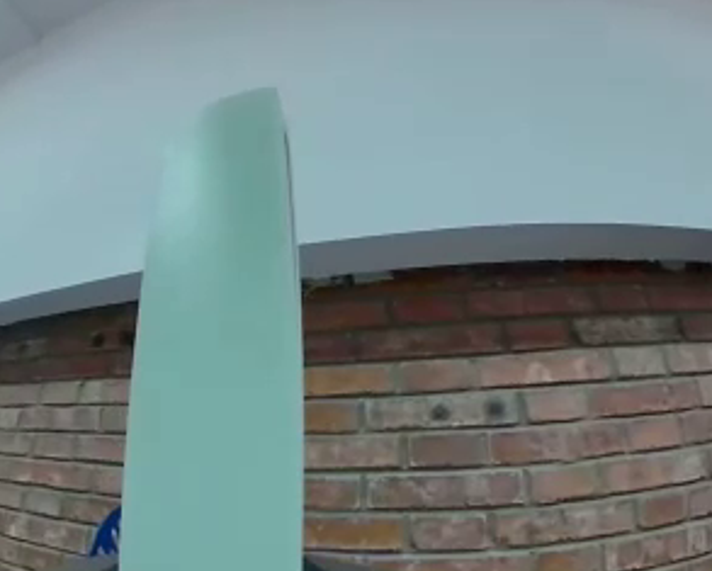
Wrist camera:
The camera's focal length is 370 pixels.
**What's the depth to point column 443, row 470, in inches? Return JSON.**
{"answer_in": 19.8}

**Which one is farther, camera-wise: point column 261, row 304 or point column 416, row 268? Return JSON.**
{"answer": "point column 416, row 268"}

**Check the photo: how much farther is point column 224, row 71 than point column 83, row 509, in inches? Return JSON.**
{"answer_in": 13.0}

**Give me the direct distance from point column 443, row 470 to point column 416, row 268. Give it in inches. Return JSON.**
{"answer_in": 12.9}

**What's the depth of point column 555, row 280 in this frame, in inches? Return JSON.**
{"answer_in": 26.0}

